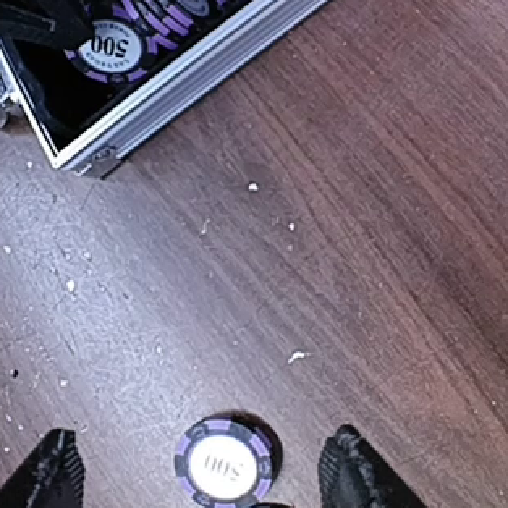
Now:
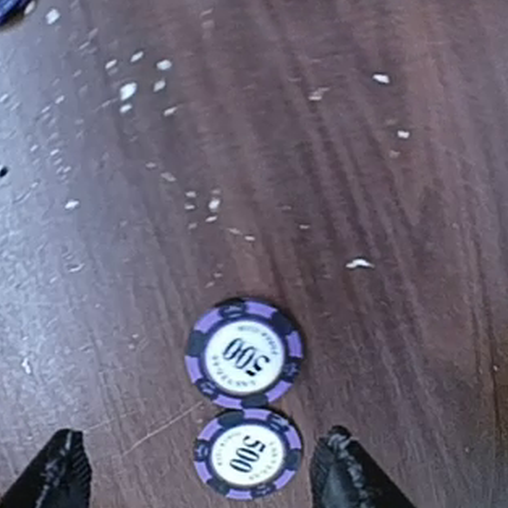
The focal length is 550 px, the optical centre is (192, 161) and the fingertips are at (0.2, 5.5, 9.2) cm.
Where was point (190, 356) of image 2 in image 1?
[180, 477]
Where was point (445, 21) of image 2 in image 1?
[293, 103]
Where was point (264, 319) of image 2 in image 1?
[224, 432]
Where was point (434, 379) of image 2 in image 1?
[424, 436]
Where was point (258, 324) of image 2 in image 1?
[221, 437]
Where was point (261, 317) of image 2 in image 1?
[221, 431]
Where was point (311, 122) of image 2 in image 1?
[207, 253]
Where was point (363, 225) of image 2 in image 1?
[286, 322]
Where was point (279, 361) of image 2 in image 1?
[252, 463]
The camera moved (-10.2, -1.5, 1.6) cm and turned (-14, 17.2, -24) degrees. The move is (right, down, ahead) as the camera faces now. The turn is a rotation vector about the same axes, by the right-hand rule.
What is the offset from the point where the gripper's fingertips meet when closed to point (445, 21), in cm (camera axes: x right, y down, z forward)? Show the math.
Match in image 1: (293, 103)
Lens distortion: too large to triangulate
Depth ≈ 18.9 cm
Right of the camera ≈ 9.6 cm
Down from the camera ≈ -5.3 cm
From the fingertips = (right, down, depth) − fingertips = (9.6, -5.3, 18.9) − (0.2, 5.5, 9.2) = (9.4, -10.8, 9.7) cm
Between the fingers? no
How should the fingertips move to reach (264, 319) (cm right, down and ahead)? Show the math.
Match in image 1: (224, 432)
Lens distortion: significant, but it mostly cancels in the depth
Corrected for the turn = (224, 432) rotated by (14, -17.2, 24) degrees = (-20, 249)
Parallax in x = -20 − 264 = -284 px
Pixels from centre = -20 − 192 = -212 px
Depth = (focal length × move right − pixels from centre × move ahead) / parallax = (550 × (-10.2) − (-212) × 1.6) / (-284) = (-5610 − (-339.2)) / (-284) = -5270.8 / (-284) = 18.6 cm
Right of the camera ≈ 2.5 cm
Down from the camera ≈ 5.5 cm
From the fingertips = (right, down, depth) − fingertips = (2.5, 5.5, 18.6) − (0.2, 5.5, 9.2) = (2.3, 0.0, 9.4) cm
Between the fingers? no
